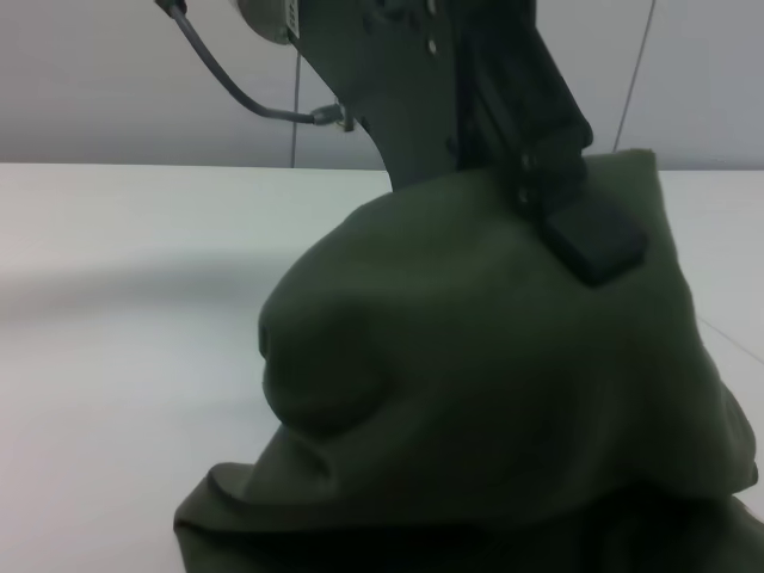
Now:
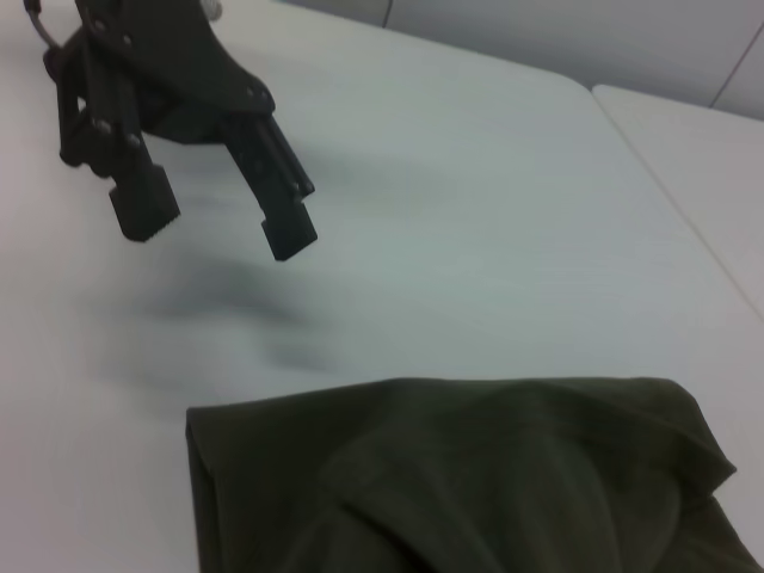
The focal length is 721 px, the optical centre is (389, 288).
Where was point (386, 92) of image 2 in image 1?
[306, 218]
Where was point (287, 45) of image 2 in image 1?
[203, 200]
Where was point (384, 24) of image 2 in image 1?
[292, 168]
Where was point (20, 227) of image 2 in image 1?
out of view
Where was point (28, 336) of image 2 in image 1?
out of view
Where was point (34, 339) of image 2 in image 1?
out of view
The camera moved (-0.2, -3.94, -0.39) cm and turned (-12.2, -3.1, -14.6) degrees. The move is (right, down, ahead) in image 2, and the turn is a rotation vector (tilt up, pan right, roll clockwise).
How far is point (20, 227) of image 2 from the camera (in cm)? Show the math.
In image 1: out of view, so can't triangulate
Depth ≈ 36.1 cm
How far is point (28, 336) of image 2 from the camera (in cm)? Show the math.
In image 1: out of view, so can't triangulate
Depth ≈ 31.4 cm
